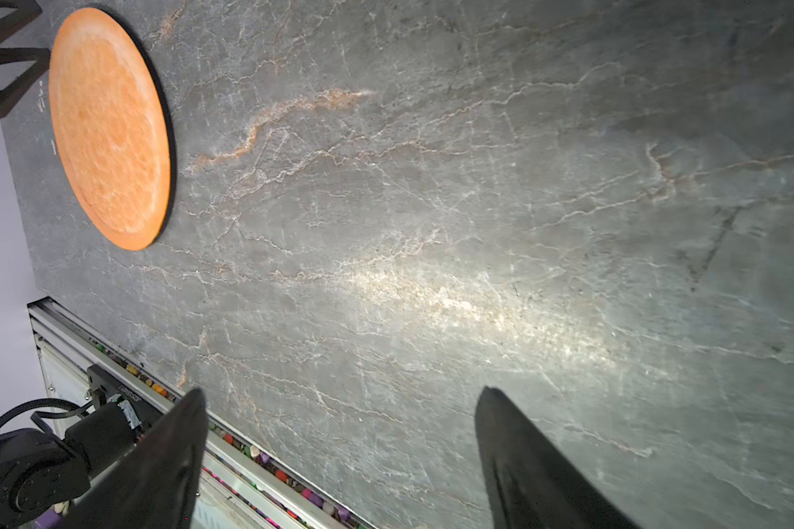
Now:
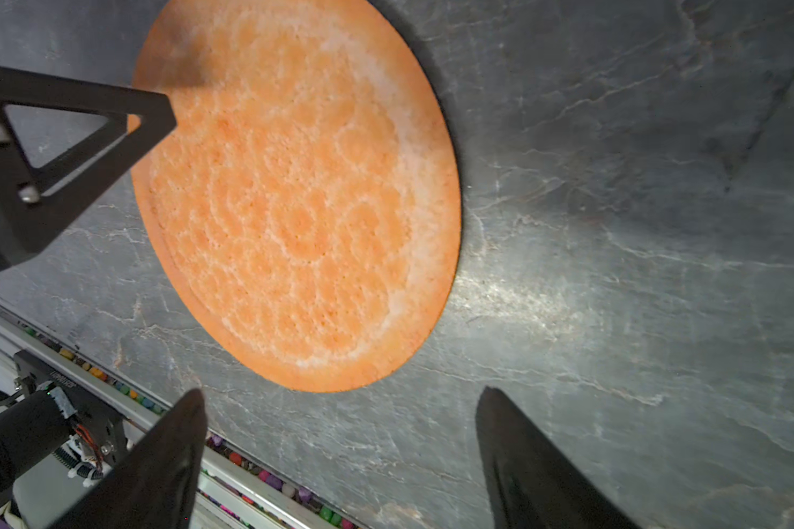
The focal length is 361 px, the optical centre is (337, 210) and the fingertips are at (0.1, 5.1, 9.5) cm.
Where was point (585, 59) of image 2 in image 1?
[579, 181]
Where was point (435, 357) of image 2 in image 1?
[461, 402]
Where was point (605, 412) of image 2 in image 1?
[605, 460]
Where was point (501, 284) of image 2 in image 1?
[515, 346]
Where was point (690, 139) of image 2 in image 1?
[662, 249]
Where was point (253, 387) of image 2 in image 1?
[302, 414]
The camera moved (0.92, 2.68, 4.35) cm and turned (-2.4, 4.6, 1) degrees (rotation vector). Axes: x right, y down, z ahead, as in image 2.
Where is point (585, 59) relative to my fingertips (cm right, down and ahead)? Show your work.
Same point in image 1: (579, 181)
Lens distortion: small
Corrected for the turn = (579, 181) rotated by (2.4, -4.6, -1) degrees = (539, 164)
Parallax in y = 164 - 59 = 105 px
Pixels from centre = 164 - 210 = -46 px
Depth = (focal length × move down - pixels from centre × move ahead) / parallax = (361 × 2.68 - (-46) × 4.35) / 105 = (967.48 - (-200.1)) / 105 = 1167.58 / 105 = 11.1 cm
Right of the camera ≈ 7.6 cm
Down from the camera ≈ -4.3 cm
From the fingertips = (right, down, depth) - fingertips = (7.6, -4.3, 11.1) - (0.1, 5.1, 9.5) = (7.5, -9.4, 1.6) cm
Would the fingertips close on that exact spot? no
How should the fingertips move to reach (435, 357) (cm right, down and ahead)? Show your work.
Same point in image 1: (461, 402)
Lens distortion: small, but non-square pixels can throw off triangulation
Depth ≈ 17.4 cm
Right of the camera ≈ 4.7 cm
Down from the camera ≈ 6.7 cm
From the fingertips = (right, down, depth) - fingertips = (4.7, 6.7, 17.4) - (0.1, 5.1, 9.5) = (4.6, 1.6, 7.9) cm
Would the fingertips close on that exact spot? no
